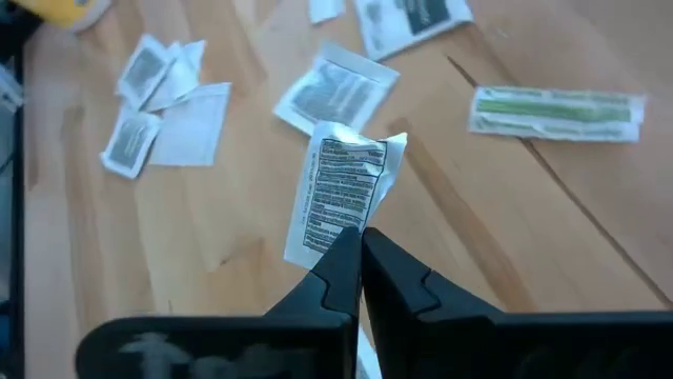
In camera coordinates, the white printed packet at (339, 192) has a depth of 5 inches.
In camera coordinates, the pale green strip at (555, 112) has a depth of 5 inches.
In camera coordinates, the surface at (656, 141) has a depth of 5 inches.
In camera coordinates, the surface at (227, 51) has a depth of 10 inches.
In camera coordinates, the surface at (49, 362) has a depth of 9 inches.
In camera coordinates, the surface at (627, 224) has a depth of 5 inches.
